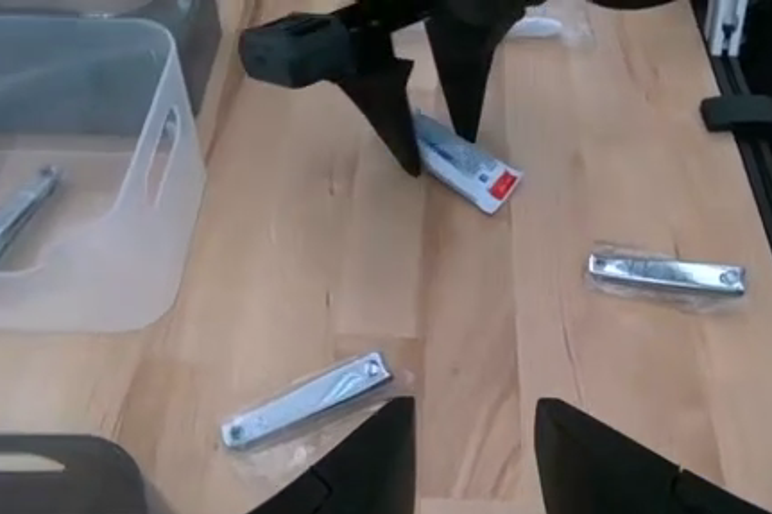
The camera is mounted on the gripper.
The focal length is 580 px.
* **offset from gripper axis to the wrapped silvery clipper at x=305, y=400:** Left by 6.6cm, then down by 6.7cm.
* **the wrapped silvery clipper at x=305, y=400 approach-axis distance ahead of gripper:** 14.3cm.
